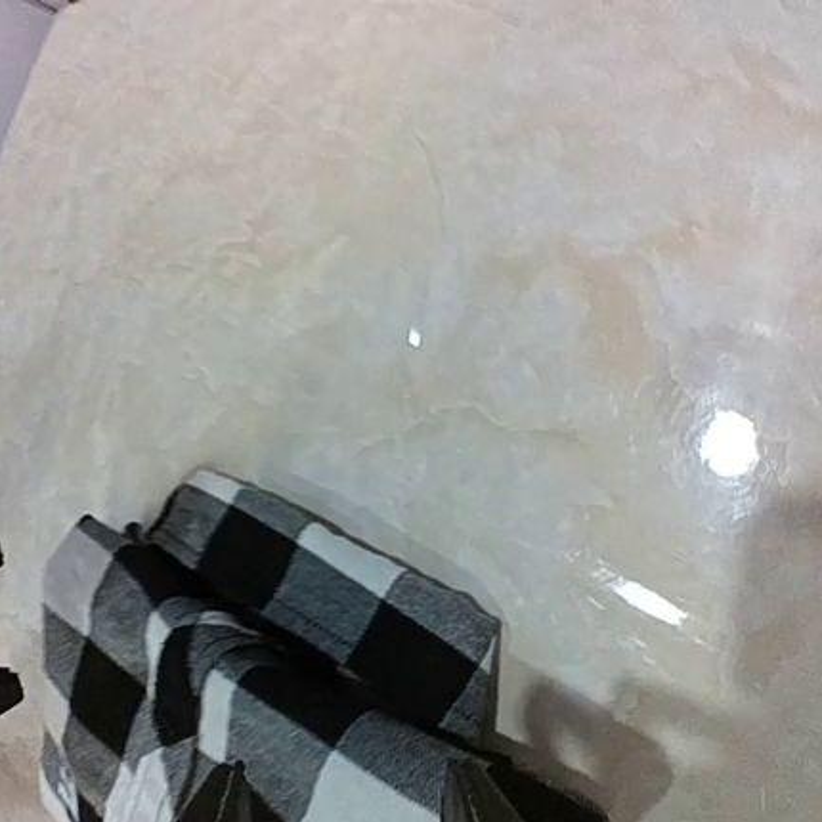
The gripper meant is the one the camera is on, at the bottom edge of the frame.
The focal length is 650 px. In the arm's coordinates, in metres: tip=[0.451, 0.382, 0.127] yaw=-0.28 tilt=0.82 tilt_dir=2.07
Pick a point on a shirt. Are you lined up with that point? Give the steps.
Shirt: pixel (299, 650)
Going straight down, the gripper lands at: (573, 658)
Offset right in the picture ≈ -0.088 m
Offset up in the picture ≈ 0.001 m
Picture right, in the arm's axes = (cos(yaw), sin(yaw)) = (cos(-0.28), sin(-0.28)) = (0.961, -0.276)
Picture up, in the arm's axes = (-sin(yaw), cos(yaw)) = (0.276, 0.961)
Move = offset right · picture right + offset up · picture up = -0.088 · (0.961, -0.276) + 0.001 · (0.276, 0.961) = (-0.084, 0.025) m
Target = tip + move = (0.451, 0.382) + (-0.084, 0.025) = (0.367, 0.407) m
Length of the move = √((-0.084)² + 0.025²) = 0.088 m
Lined up (within 0.02 m)? 0.088 ≥ 0.02, so no
